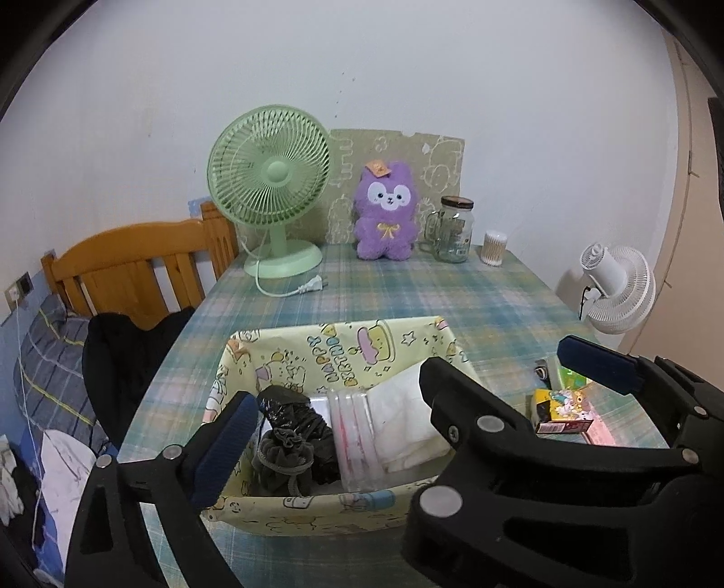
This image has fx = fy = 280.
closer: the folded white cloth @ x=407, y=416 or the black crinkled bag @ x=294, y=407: the folded white cloth
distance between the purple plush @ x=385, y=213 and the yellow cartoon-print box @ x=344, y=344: 15.1 inches
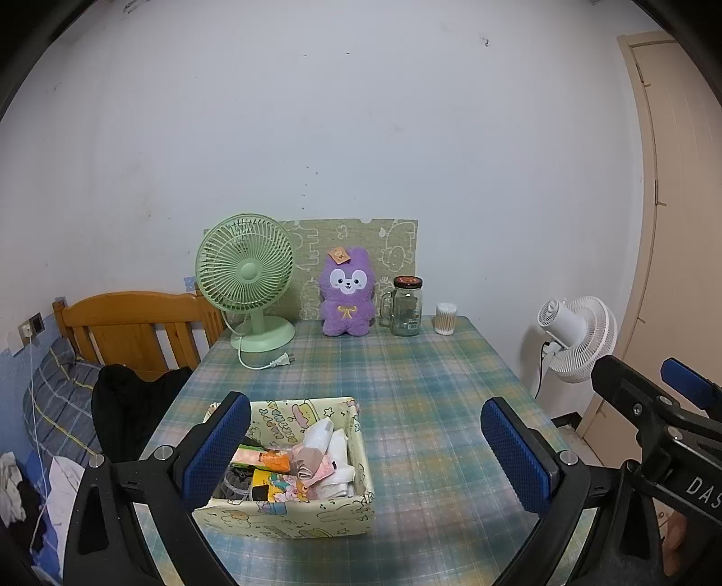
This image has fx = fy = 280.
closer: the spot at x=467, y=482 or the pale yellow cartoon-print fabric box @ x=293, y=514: the pale yellow cartoon-print fabric box @ x=293, y=514
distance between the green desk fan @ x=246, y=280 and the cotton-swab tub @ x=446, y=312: 18.8 inches
